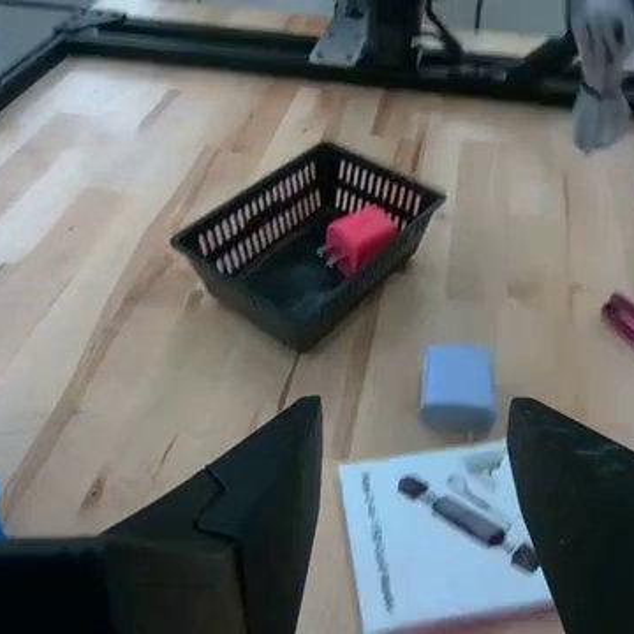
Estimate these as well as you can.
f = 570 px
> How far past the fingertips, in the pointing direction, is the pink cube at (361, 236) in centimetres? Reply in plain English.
The approach depth from the fingertips to the pink cube at (361, 236) is about 29.2 cm.
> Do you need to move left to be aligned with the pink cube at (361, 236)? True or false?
True
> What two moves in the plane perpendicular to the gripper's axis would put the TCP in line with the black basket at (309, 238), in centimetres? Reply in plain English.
The alignment correction needed for the black basket at (309, 238) in gripper coordinates is 5.5 cm left and 3.4 cm down.
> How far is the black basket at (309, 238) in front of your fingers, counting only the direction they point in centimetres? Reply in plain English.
Projected onto the approach axis, the distance from the fingertips to the black basket at (309, 238) comes to 33.7 cm.
